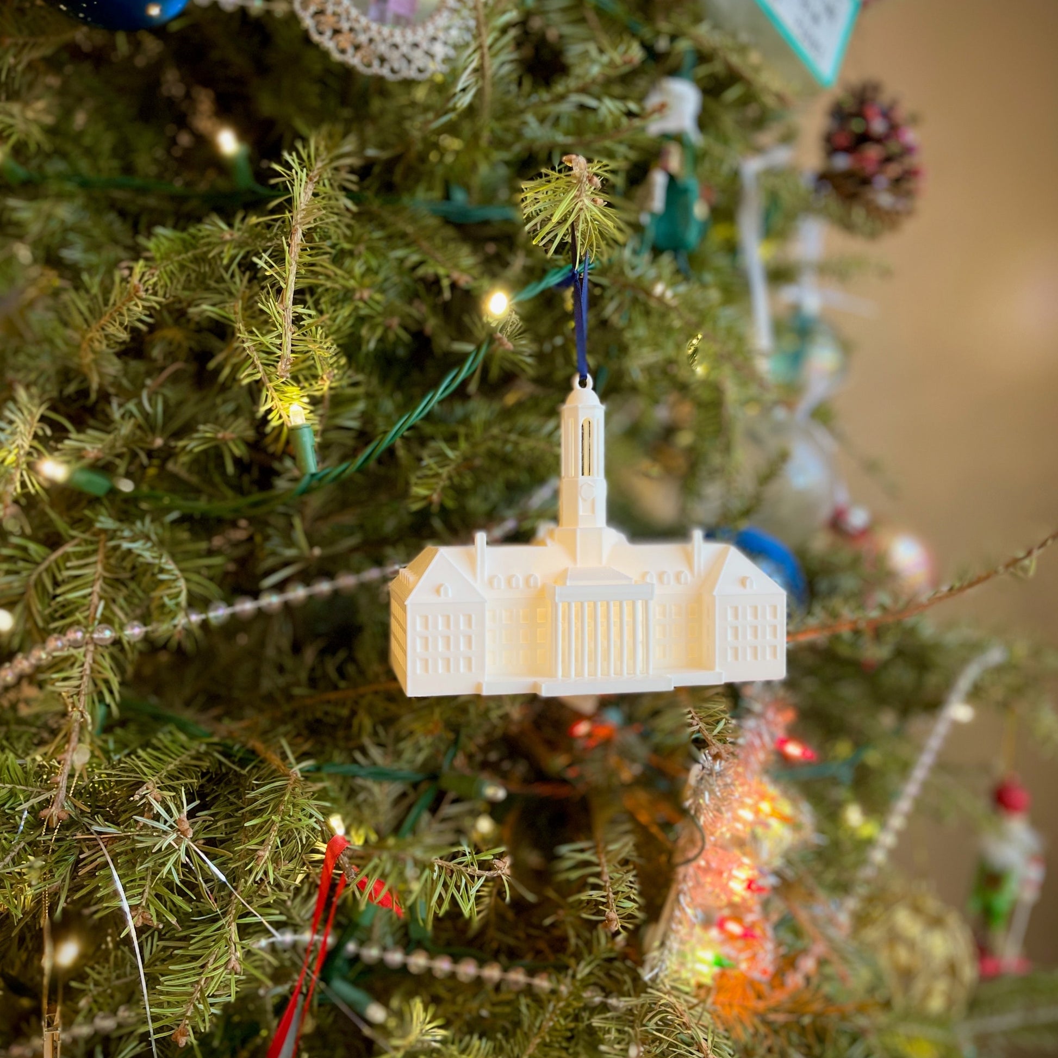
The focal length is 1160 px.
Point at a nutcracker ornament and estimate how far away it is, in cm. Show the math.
Pixel: (1006, 881)
Edges: (998, 974), (1015, 779)
Size in pixels = √((1015 − 998)² + (974 − 779)²) = 196 px
Physical size ≈ 8.0 cm
Distance from the camera = focal length × physical size / size in pixels = 1160 × 8.0 / 196 = 47.3 cm
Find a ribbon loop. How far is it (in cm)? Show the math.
Pixel: (581, 318)
Edges: (582, 384), (584, 255)
Size in pixels = √((584 − 582)² + (384 − 255)²) = 129 px
Physical size ≈ 2.9 cm
Distance from the camera = focal length × physical size / size in pixels = 1160 × 2.9 / 129 = 26.1 cm
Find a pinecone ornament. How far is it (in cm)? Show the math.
Pixel: (870, 162)
Edges: (864, 81), (874, 234)
Size in pixels = √((874 − 864)² + (234 − 81)²) = 153 px
Physical size ≈ 5.2 cm
Distance from the camera = focal length × physical size / size in pixels = 1160 × 5.2 / 153 = 39.4 cm
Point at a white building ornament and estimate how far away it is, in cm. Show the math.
Pixel: (583, 601)
Edges: (392, 607), (783, 598)
Size in pixels = √((783 − 392)² + (607 − 598)²) = 391 px
Physical size ≈ 8.8 cm
Distance from the camera = focal length × physical size / size in pixels = 1160 × 8.8 / 391 = 26.1 cm
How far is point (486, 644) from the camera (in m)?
0.256
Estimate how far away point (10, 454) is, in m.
0.267
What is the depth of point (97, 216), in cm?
31.1
